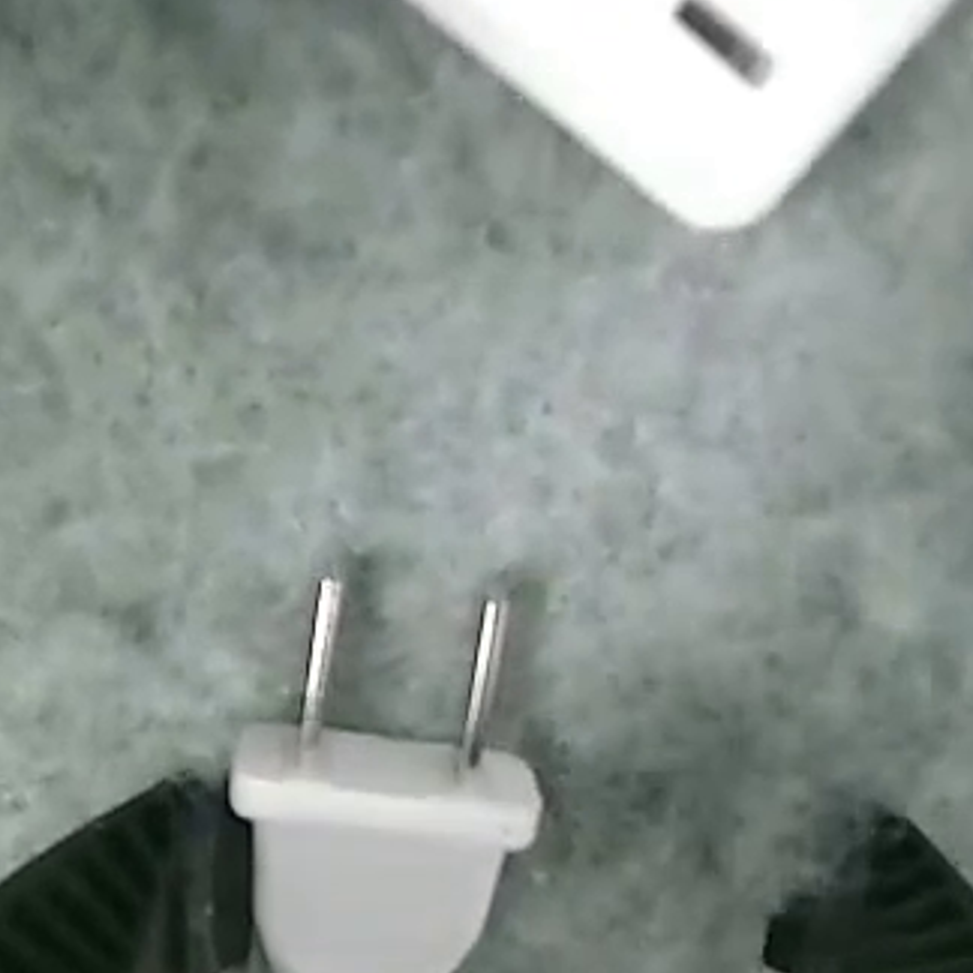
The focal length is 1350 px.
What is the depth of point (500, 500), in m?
0.108
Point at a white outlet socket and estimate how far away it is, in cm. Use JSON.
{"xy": [701, 13], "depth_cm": 7.7}
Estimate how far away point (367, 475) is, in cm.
10.7
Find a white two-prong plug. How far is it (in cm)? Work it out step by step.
Position in the image: (385, 833)
Edges: (254, 900), (498, 867)
Span in the image = sqrt((498 - 254)^2 + (900 - 867)^2) = 246 px
Real span ≈ 2.0 cm
Depth = focal length * real span / span in the image = 1350 * 2.0 / 246 = 11.0 cm
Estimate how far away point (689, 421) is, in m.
0.106
